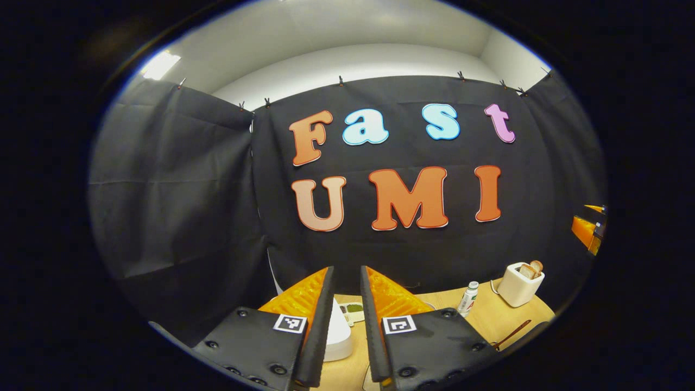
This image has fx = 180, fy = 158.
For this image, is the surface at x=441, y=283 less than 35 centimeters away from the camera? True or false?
false
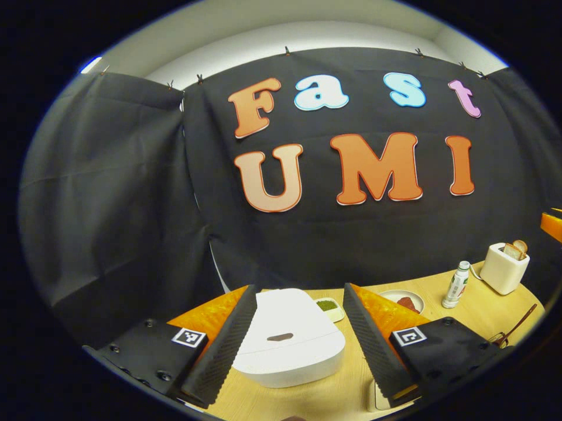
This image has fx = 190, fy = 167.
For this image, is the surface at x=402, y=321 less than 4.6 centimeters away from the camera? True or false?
false
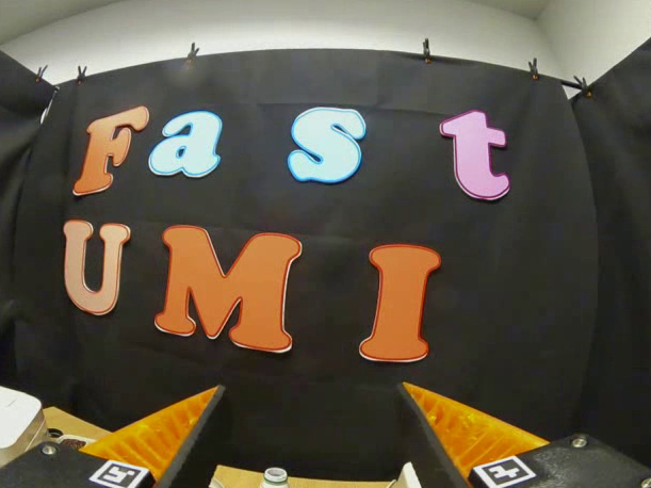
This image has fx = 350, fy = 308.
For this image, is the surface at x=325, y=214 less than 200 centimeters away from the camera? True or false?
true
